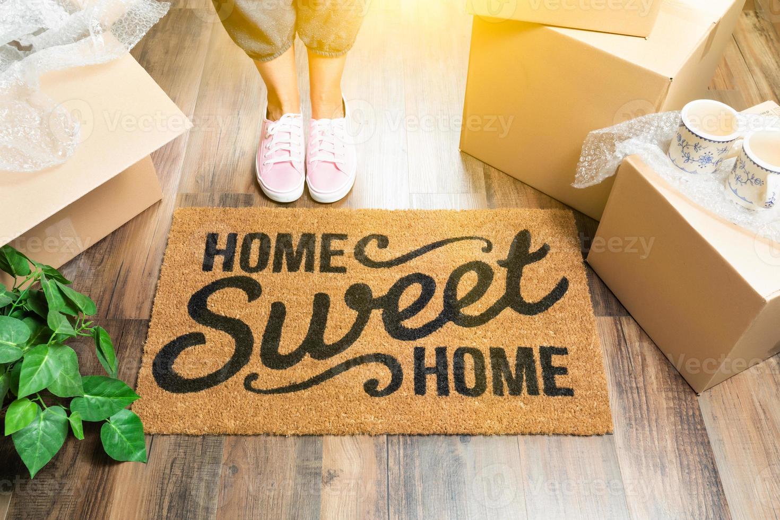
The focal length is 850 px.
- deeper of the white ceramic mug @ x=704, y=136 and the pink sneaker @ x=331, y=159: The pink sneaker.
- 3D distance between the pink sneaker @ x=331, y=159 and the white ceramic mug @ x=704, y=136: 0.61 metres.
- which nearer the coir doormat vs pixel x=751, y=258: Pixel x=751, y=258.
